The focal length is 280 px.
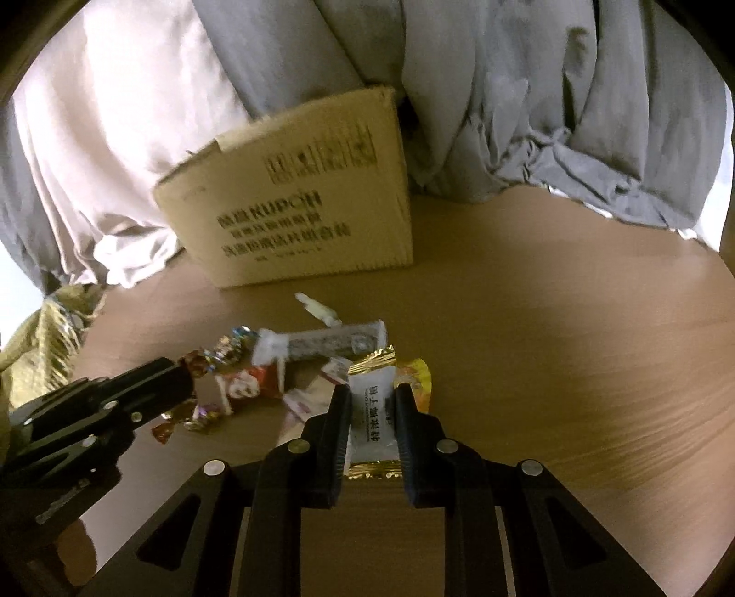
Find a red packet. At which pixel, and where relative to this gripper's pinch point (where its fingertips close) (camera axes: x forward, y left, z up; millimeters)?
(246, 384), offset (60, 93, -13)

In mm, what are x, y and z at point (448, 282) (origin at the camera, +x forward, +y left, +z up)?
(237, -66, 29)

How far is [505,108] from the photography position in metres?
0.21

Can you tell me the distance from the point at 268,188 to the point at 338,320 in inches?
4.68

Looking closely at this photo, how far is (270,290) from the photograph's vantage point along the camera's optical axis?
278mm

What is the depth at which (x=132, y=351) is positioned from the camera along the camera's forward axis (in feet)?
0.90

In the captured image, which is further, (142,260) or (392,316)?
(142,260)

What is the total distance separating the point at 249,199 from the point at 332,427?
195mm

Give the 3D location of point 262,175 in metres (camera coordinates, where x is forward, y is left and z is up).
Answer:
(0.184, 0.082, 0.106)

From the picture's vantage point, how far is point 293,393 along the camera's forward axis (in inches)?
7.15

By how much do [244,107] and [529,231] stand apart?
389 millimetres

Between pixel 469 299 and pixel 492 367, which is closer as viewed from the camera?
pixel 492 367

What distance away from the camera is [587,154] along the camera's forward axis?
0.836 feet

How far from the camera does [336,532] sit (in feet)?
0.43

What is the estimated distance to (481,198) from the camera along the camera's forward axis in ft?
1.00

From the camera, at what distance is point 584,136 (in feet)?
0.77

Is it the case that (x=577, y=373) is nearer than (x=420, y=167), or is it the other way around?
(x=577, y=373)

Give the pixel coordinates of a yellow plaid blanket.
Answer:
[42,340]

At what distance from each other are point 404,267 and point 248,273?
0.527 ft
